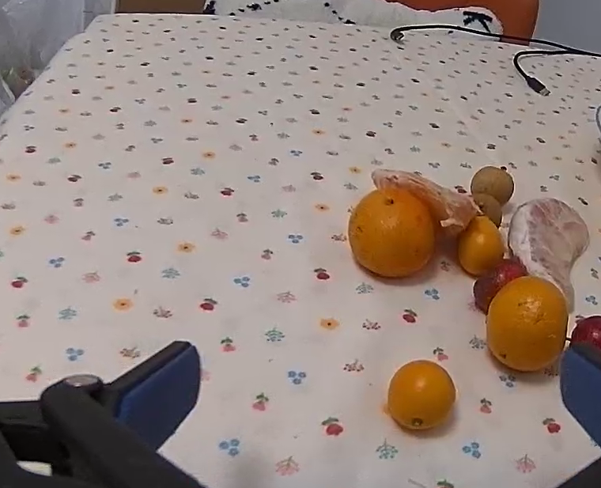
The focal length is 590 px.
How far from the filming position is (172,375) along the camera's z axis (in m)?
0.131

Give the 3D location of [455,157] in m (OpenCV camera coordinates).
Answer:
(0.102, -0.057, 0.379)

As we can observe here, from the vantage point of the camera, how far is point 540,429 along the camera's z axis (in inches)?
8.35

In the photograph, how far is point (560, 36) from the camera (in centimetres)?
162.1

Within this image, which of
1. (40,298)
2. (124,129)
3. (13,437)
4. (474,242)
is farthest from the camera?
(124,129)

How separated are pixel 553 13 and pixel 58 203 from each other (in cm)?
178.5

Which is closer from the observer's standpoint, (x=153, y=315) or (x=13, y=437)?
(x=13, y=437)

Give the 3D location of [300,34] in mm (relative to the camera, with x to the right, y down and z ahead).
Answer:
(-4, -202, 547)

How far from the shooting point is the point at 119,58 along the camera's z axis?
454 mm

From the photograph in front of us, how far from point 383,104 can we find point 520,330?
0.850 ft

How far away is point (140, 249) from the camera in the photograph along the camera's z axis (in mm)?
274

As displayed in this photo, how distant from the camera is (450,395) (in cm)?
20.2

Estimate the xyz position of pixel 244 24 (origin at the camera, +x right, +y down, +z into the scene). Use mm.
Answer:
(-60, -217, 558)

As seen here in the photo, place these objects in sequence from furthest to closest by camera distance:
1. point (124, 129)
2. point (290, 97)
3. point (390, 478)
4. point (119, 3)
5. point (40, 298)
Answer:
point (119, 3) > point (290, 97) > point (124, 129) > point (40, 298) > point (390, 478)

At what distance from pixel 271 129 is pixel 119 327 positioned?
0.631 ft

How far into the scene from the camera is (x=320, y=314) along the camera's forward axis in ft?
0.831

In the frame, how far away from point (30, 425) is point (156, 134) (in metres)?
0.291

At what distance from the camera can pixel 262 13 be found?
33.13 inches

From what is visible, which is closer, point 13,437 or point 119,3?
point 13,437

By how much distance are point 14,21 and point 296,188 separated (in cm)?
139.2

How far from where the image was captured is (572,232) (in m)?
0.304

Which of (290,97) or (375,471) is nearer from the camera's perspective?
(375,471)

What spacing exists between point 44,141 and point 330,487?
270 millimetres
